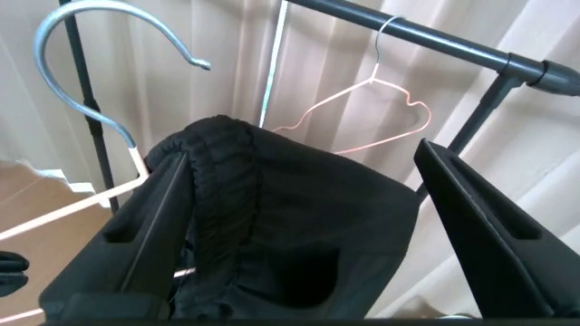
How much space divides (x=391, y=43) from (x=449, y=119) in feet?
0.737

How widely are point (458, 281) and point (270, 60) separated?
0.871 metres

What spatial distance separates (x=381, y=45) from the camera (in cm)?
61.4

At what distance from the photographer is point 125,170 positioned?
3.497 feet

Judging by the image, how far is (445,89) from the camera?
2.086 feet

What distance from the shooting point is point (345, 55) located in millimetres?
642

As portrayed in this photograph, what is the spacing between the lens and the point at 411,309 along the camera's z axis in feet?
3.618

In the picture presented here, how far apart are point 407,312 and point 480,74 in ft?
3.043

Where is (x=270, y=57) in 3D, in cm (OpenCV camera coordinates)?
(-4.2, -24.2, 67.4)

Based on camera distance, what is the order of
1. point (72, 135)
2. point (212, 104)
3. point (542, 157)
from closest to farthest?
point (542, 157) → point (212, 104) → point (72, 135)

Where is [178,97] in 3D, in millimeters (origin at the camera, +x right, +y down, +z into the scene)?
(-296, -177, 792)

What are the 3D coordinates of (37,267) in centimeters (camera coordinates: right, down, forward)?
(-94.3, 39.2, 109.2)

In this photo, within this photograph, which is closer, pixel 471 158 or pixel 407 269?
pixel 471 158

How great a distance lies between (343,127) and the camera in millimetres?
761

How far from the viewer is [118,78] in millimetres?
782

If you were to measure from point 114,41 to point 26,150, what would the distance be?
819 millimetres

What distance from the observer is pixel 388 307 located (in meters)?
1.133

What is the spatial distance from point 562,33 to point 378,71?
30.2 cm

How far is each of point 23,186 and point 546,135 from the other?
1.822 m

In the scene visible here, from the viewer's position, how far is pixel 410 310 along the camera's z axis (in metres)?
1.108

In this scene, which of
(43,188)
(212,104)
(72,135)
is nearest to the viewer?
(212,104)

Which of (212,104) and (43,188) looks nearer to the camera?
(212,104)

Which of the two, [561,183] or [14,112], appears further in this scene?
[14,112]
